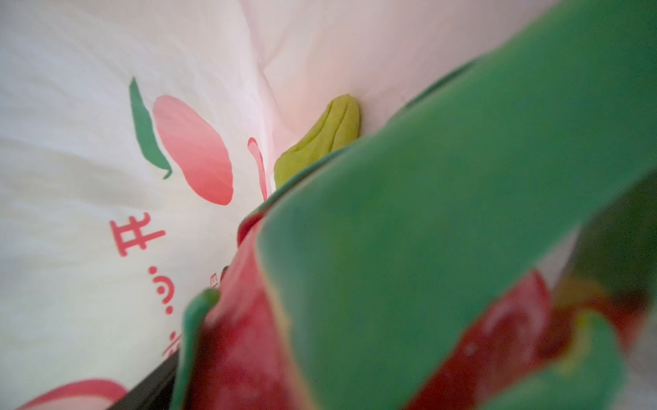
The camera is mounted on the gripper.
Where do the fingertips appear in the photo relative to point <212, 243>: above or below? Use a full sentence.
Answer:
The fingertips appear below point <212, 243> in the photo.
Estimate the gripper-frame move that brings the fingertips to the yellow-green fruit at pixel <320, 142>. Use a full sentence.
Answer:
To bring the fingertips to the yellow-green fruit at pixel <320, 142>, the gripper must move 0.010 m to the left, 0.045 m up and 0.114 m forward.
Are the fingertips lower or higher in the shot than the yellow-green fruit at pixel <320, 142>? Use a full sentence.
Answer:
In the shot, the fingertips appear lower than the yellow-green fruit at pixel <320, 142>.
